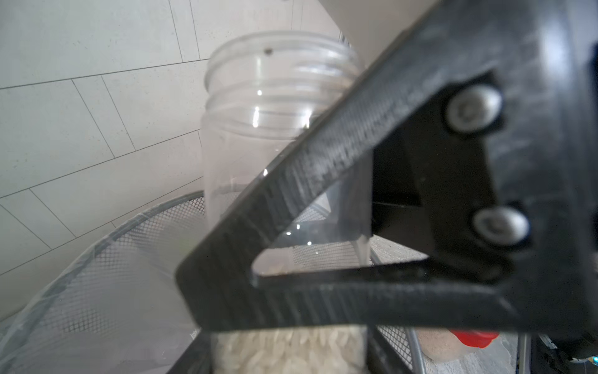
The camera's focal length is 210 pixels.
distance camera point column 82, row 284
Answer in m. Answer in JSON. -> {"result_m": 0.154}
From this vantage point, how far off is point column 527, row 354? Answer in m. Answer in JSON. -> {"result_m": 0.393}
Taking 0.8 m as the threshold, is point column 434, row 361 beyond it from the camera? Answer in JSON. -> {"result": false}
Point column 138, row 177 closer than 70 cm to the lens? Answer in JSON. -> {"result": true}
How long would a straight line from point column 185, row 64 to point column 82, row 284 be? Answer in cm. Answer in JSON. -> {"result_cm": 40.6}
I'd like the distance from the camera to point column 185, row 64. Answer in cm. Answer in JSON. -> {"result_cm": 41.5}
